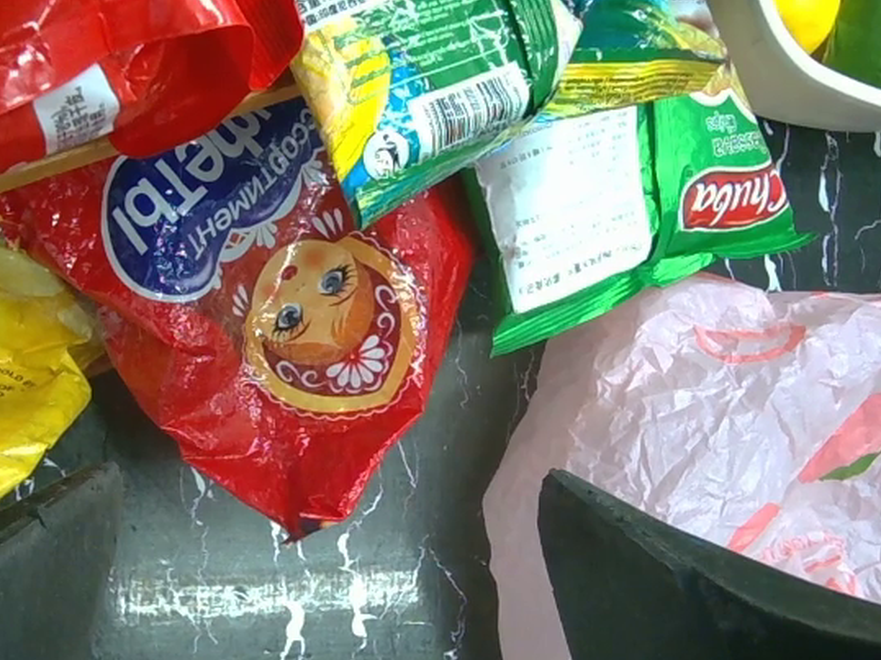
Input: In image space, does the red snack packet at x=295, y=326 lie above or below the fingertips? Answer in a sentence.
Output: The red snack packet at x=295, y=326 appears above the fingertips in the camera image.
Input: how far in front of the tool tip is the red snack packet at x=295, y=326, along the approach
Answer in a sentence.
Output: Projected onto the approach axis, the distance from the fingertips to the red snack packet at x=295, y=326 comes to 107 millimetres.
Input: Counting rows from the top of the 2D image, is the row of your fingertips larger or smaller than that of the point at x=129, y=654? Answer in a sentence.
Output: The row number is smaller for the fingertips.
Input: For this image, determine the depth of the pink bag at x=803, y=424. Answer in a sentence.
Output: The pink bag at x=803, y=424 lies at roughly 302 millimetres from the camera.
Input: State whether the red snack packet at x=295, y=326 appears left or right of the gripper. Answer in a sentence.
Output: In the photo, the red snack packet at x=295, y=326 is found to the left of the gripper.
